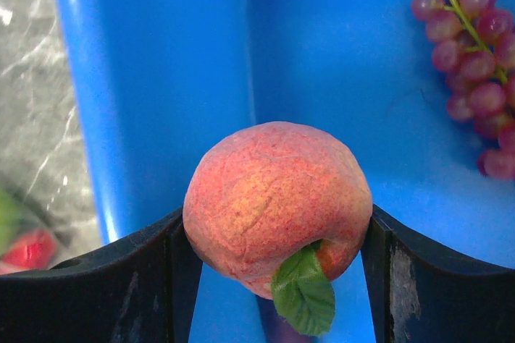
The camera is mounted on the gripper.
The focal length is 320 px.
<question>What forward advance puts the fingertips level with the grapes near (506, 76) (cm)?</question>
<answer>6.9 centimeters.</answer>
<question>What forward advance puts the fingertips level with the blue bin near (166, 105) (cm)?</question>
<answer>2.3 centimeters.</answer>
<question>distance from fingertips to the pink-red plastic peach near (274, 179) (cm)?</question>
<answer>5.8 centimeters.</answer>
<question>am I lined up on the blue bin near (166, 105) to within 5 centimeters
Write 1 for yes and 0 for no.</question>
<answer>0</answer>
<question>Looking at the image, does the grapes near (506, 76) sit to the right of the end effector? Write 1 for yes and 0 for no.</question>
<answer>1</answer>
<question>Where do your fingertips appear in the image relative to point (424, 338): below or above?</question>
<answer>Above.</answer>
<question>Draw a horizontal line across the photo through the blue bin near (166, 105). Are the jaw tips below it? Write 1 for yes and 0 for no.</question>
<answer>1.</answer>
